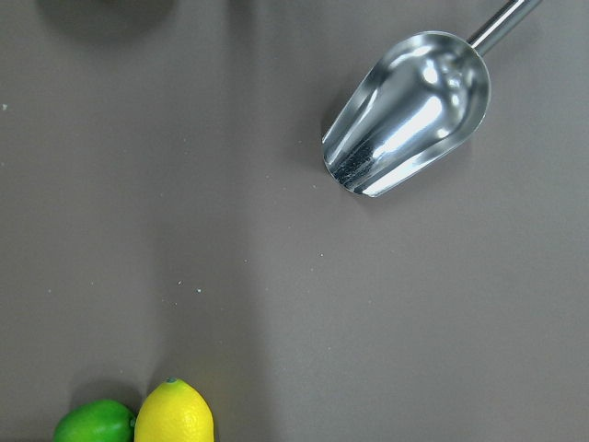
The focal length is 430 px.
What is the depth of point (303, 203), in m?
0.388
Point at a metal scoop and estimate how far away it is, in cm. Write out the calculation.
Pixel: (421, 100)
Endpoints: (392, 48), (477, 125)
Span in pixels = √((477 − 392)² + (125 − 48)²) = 115 px
Physical span ≈ 9.4 cm
Distance = focal length × physical span / span in pixels = 430 × 9.4 / 115 = 35.1 cm
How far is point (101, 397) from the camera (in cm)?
40.0
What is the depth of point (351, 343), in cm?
39.2
